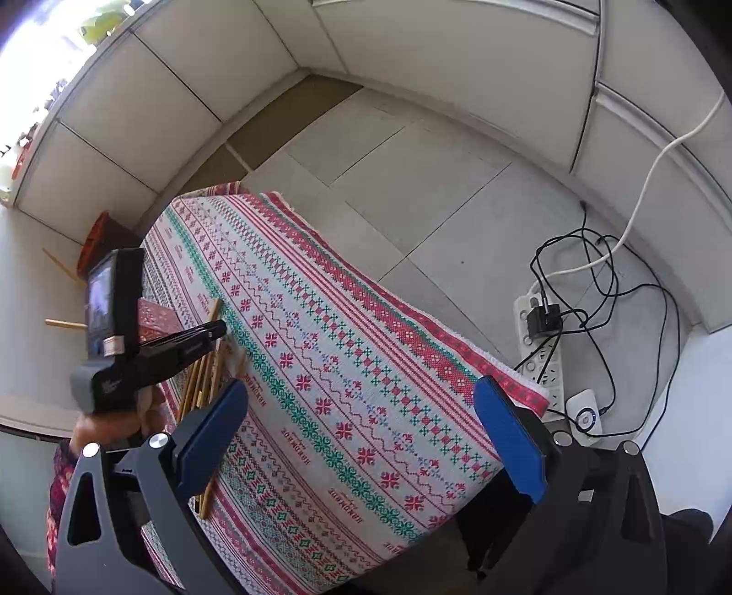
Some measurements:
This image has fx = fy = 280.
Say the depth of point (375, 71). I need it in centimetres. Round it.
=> 60 centimetres
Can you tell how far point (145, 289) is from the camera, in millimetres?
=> 398 millimetres
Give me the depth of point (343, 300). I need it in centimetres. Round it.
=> 25 centimetres
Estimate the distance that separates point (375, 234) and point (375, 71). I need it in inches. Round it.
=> 20 inches
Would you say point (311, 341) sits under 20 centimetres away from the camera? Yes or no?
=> No
